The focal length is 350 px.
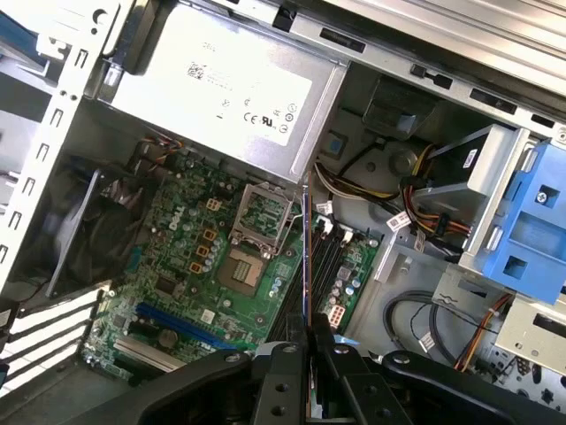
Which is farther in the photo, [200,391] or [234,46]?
[234,46]

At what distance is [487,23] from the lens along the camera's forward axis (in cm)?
18.4

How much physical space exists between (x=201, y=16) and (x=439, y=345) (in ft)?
1.11

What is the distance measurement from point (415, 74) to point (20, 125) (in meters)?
0.41

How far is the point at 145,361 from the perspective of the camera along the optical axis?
0.36 m

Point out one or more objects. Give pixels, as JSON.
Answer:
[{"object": "ram", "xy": [306, 257]}]

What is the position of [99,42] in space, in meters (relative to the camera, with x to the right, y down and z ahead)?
(-0.108, -0.102, 0.203)

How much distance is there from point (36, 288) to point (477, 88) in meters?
0.32

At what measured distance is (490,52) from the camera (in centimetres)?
18.6

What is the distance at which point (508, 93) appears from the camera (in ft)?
0.63

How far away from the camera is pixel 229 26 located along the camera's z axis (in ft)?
0.70

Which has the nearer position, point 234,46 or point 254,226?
point 234,46

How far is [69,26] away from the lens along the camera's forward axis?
26.0 centimetres

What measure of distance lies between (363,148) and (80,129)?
0.25m

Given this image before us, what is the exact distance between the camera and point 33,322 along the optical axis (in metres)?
0.28

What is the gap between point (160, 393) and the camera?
0.09 metres

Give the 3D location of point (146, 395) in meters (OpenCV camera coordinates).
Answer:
(-0.034, 0.045, 0.086)

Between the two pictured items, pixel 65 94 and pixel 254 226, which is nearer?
pixel 65 94
